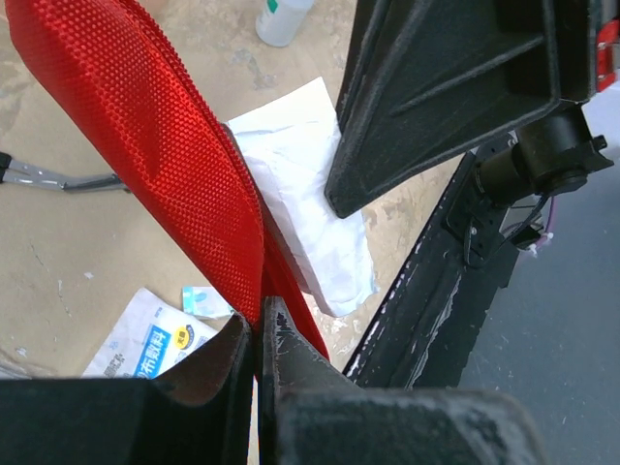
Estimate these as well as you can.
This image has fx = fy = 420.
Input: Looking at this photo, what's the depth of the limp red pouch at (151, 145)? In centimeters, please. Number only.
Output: 8.7
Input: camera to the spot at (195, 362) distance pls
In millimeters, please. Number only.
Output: 88
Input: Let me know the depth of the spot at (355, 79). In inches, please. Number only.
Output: 5.1
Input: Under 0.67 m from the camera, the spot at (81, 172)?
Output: yes
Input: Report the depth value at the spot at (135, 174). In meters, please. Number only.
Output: 0.087
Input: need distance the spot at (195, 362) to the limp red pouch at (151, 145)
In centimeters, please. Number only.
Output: 4.7
